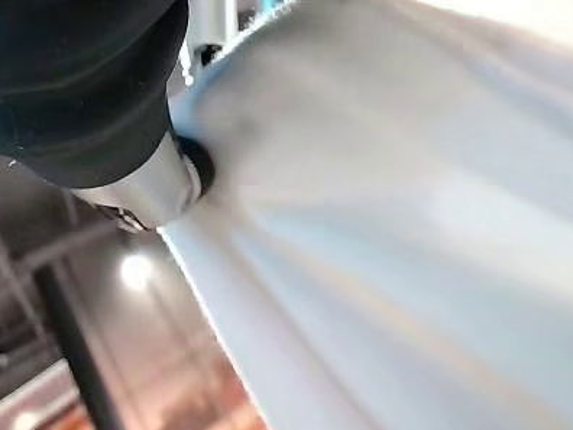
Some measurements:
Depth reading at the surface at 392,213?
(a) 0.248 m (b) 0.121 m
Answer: b
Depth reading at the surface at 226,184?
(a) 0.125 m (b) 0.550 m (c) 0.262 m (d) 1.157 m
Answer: a
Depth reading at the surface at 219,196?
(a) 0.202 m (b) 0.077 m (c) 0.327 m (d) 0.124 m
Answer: d
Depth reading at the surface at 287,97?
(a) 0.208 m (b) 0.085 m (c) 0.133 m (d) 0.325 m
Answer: c
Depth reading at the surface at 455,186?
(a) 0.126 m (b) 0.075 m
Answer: a
